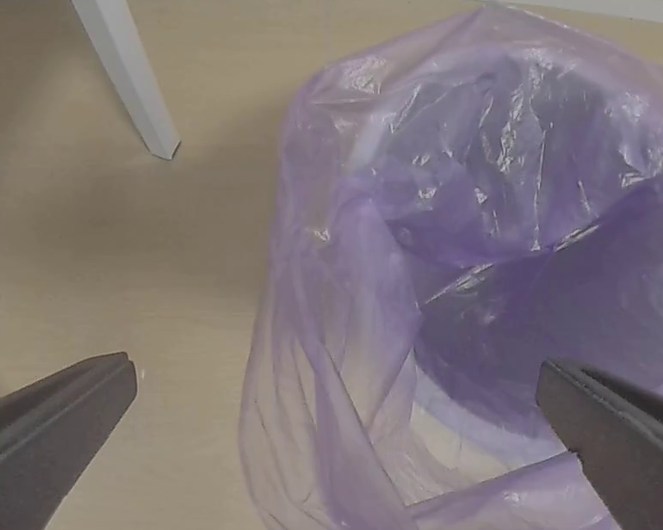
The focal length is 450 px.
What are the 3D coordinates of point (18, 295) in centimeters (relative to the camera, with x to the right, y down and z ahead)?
(-30.9, 4.5, 40.0)

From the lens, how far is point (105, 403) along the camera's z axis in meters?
0.09

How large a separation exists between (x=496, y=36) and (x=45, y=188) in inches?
17.83

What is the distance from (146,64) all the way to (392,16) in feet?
1.16

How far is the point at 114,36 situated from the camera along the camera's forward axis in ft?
0.85

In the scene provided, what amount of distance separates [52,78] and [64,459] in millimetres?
533

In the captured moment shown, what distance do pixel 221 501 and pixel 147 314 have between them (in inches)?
7.16

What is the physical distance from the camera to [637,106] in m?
0.22

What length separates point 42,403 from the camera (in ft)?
0.24

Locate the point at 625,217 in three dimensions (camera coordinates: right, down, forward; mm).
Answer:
(181, -21, 246)

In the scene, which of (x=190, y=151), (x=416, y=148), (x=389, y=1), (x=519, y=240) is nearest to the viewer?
(x=416, y=148)

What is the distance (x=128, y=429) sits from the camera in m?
0.39

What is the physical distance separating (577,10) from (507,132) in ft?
1.72

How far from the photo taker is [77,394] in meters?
0.08

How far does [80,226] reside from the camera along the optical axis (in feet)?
1.38

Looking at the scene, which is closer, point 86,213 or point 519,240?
point 519,240

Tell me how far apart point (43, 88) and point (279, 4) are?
31.7cm

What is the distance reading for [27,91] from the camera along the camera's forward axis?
443mm

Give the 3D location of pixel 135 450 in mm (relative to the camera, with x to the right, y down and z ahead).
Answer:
(-174, 175, 389)

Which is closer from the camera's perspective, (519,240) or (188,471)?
(519,240)

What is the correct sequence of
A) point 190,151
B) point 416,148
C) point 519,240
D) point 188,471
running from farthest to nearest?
point 190,151, point 188,471, point 519,240, point 416,148

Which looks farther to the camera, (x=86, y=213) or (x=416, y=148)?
(x=86, y=213)

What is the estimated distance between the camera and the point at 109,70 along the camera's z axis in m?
0.30
